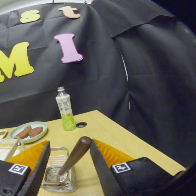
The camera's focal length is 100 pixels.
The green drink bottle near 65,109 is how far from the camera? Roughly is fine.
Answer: ~15 inches
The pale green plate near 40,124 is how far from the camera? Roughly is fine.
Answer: ~18 inches
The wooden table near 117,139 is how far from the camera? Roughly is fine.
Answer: ~12 inches
